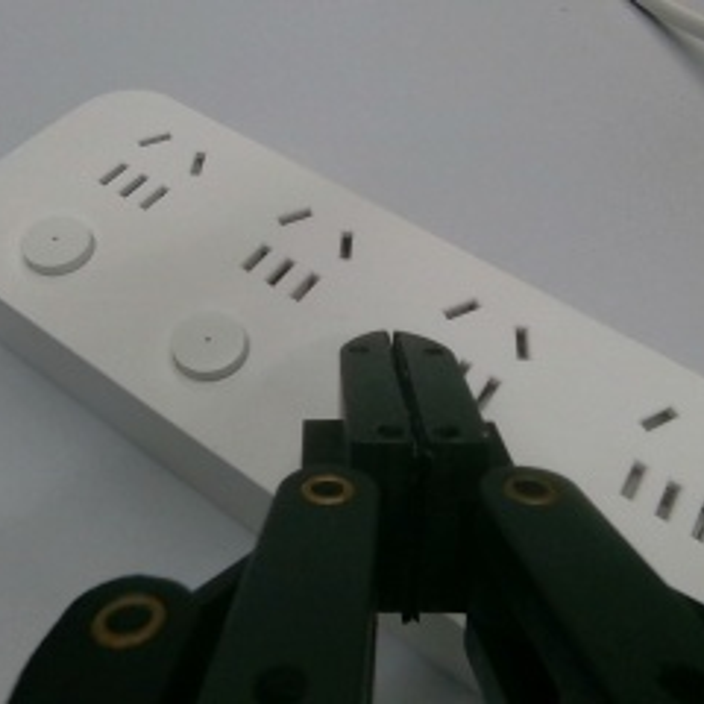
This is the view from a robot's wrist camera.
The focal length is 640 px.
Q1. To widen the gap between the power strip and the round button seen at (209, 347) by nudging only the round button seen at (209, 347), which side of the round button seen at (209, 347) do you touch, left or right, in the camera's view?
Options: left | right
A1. right

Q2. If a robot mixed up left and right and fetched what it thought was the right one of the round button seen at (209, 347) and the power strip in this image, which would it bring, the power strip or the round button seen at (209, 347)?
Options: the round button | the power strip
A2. the round button

